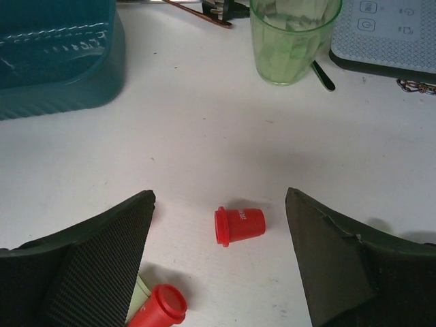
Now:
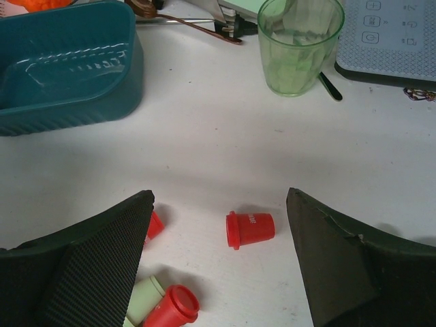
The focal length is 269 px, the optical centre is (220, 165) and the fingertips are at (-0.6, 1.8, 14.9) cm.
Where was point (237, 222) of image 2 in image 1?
[227, 218]
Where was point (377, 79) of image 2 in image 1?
[372, 69]
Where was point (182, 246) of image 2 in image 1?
[169, 242]
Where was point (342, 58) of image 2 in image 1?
[337, 46]
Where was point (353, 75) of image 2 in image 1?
[348, 64]
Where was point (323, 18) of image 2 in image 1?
[319, 2]
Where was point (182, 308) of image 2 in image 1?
[169, 310]
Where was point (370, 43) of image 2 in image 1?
[366, 30]
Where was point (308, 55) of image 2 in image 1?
[303, 42]
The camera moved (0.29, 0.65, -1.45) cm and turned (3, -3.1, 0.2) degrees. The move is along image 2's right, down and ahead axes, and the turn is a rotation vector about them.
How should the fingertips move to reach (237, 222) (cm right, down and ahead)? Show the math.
In image 1: (227, 218)
Lens distortion: small
With the camera's turn undone = (227, 218) rotated by (-3, 3.1, -0.2) degrees = (242, 233)
Disparity in y = 233 - 222 = 11 px
Pixels from centre = 233 - 165 = 68 px
Depth = (focal length × move down - pixels from centre × move ahead) / disparity = (269 × 0.65 - 68 × (-1.45)) / 11 = (174.85 - (-98.6)) / 11 = 273.45 / 11 = 24.9 cm
Right of the camera = (x - centre x) × depth / focal length = (237 - 220) × 24.9 / 269 = 1.6 cm
Down from the camera = (y - centre y) × depth / focal length = (222 - 165) × 24.9 / 269 = 5.3 cm
Offset = (right, down, depth) - fingertips = (1.6, 5.3, 24.9) - (-0.6, 1.8, 14.9) = (2.2, 3.5, 10.0) cm
Between the fingers? no
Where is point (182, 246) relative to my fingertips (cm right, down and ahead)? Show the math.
In image 1: (169, 242)
Lens distortion: small
With the camera's turn undone = (169, 242) rotated by (-3, 3.1, -0.2) degrees = (184, 257)
Disparity in y = 257 - 246 = 11 px
Pixels from centre = 257 - 165 = 92 px
Depth = (focal length × move down - pixels from centre × move ahead) / disparity = (269 × 0.65 - 92 × (-1.45)) / 11 = (174.85 - (-133.4)) / 11 = 308.25 / 11 = 28.0 cm
Right of the camera = (x - centre x) × depth / focal length = (182 - 220) × 28.0 / 269 = -4.0 cm
Down from the camera = (y - centre y) × depth / focal length = (246 - 165) × 28.0 / 269 = 8.4 cm
Offset = (right, down, depth) - fingertips = (-4.0, 8.4, 28.0) - (-0.6, 1.8, 14.9) = (-3.4, 6.6, 13.1) cm
Between the fingers? no
